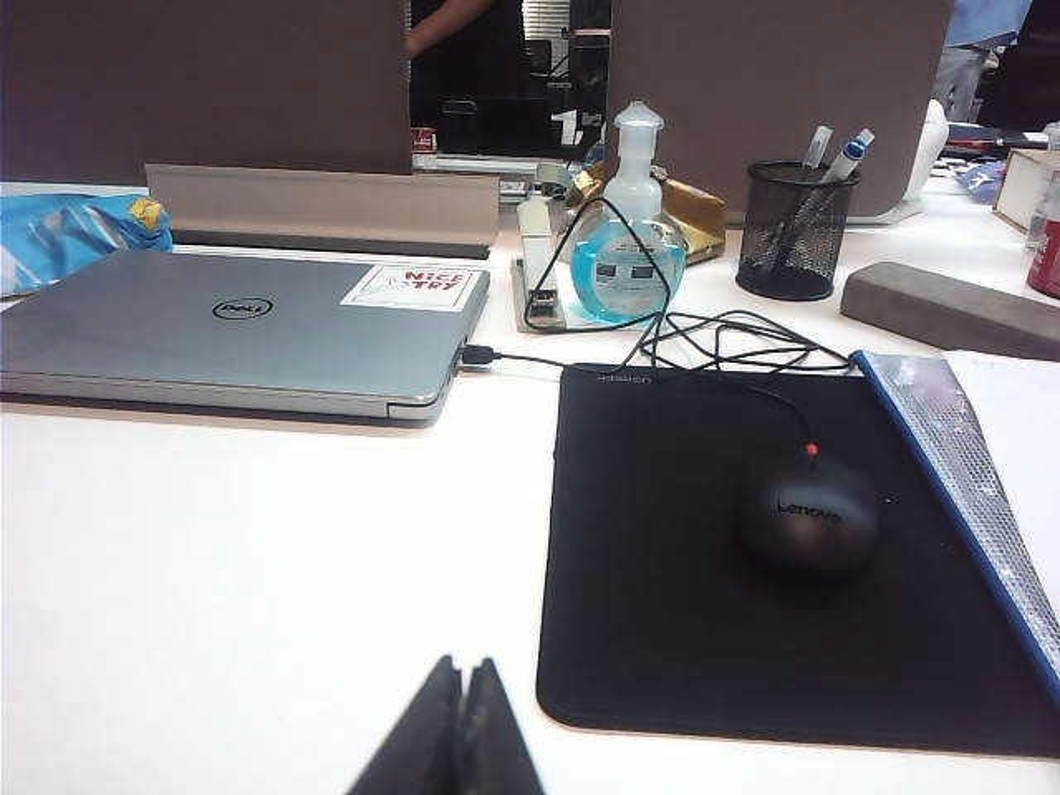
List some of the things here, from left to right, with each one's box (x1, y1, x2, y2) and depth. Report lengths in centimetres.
- gray Dell laptop: [0, 252, 489, 422]; 50.2 cm
- blue plastic bag: [0, 194, 172, 296]; 64.5 cm
- black mouse pad: [537, 369, 1060, 757]; 31.3 cm
- gold foil wrapper: [566, 162, 725, 265]; 72.5 cm
- blue hand sanitizer bottle: [570, 101, 687, 323]; 57.1 cm
- black mesh pen holder: [737, 161, 860, 301]; 62.4 cm
- black computer mouse: [737, 444, 879, 575]; 33.9 cm
- marker pen: [822, 128, 874, 184]; 58.3 cm
- gray whiteboard eraser: [840, 262, 1060, 361]; 55.6 cm
- blue plastic bag: [957, 161, 1005, 204]; 99.0 cm

